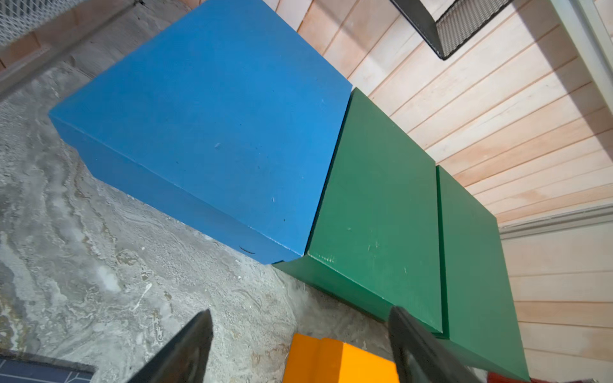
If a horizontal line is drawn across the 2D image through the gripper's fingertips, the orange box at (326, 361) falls below it.
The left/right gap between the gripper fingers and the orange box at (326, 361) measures 2.8 cm right.
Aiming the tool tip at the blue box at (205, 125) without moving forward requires 10.2 cm left and 4.7 cm up.
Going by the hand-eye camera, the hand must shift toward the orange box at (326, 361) down.
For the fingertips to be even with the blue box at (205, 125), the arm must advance 17.4 cm.
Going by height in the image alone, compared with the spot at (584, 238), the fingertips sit lower.
